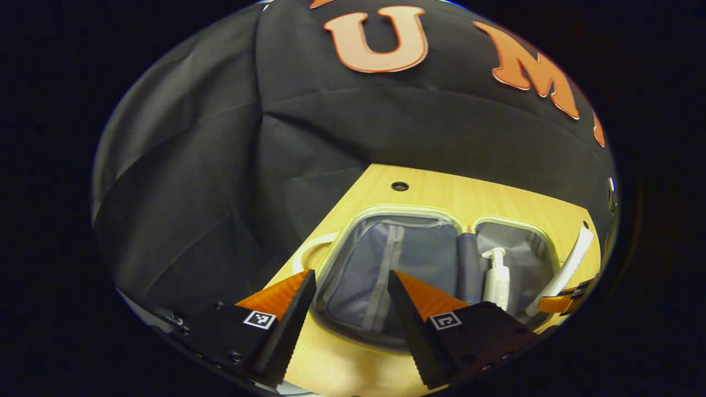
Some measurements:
[request] Which object, the small suitcase located at <358, 218> or the table located at <441, 193>, has more distance to the camera?
[reply] the table
[request] What's the z-distance of the spot at pixel <371, 277> from the camera?
[reply] about 0.195 metres
[request] What's the camera depth reading for the spot at pixel <454, 311>?
[reply] about 0.065 metres
[request] Looking at this photo, what's the depth of the spot at pixel <379, 239>?
[reply] about 0.250 metres
[request] Estimate the camera's range to the spot at pixel <411, 181>.
[reply] about 0.471 metres
[request] Under 0.76 metres from the camera, the spot at pixel <428, 162>? (yes/no)
[reply] yes
